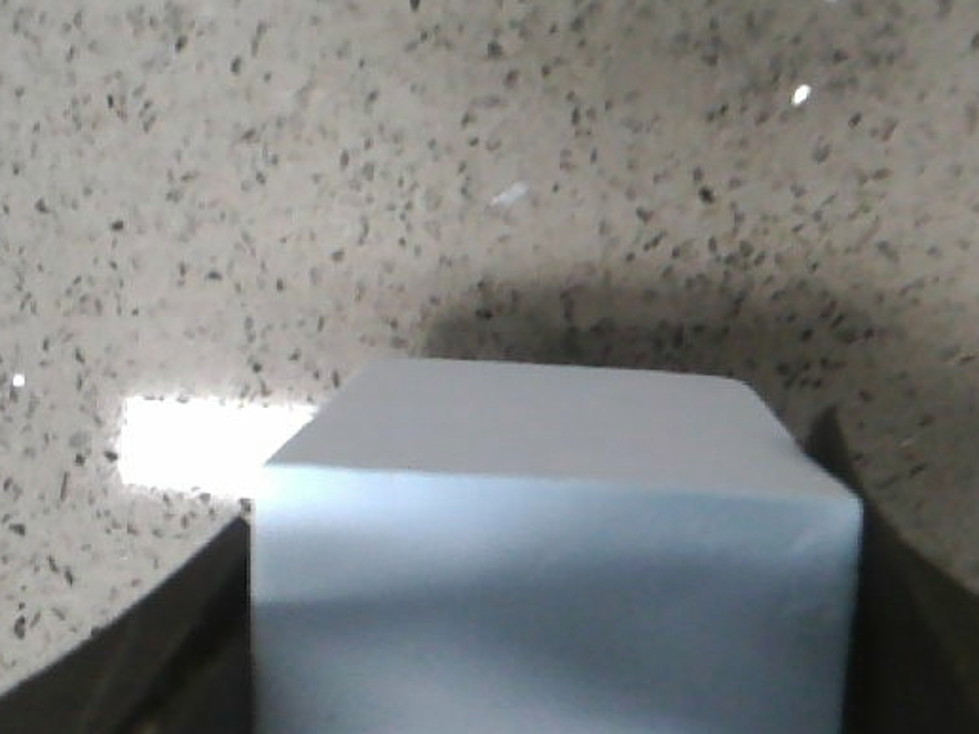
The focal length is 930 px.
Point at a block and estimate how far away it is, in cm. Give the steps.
Location: (526, 568)
Edges: (253, 566), (856, 566)
Size in pixels = 856 − 253 = 603 px
Physical size ≈ 5.7 cm
Depth = focal length × physical size ÷ size in pixels = 930 × 5.7 ÷ 603 = 8.8 cm
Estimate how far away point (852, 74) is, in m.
0.162
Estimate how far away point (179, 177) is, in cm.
16.6
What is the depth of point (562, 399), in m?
0.121
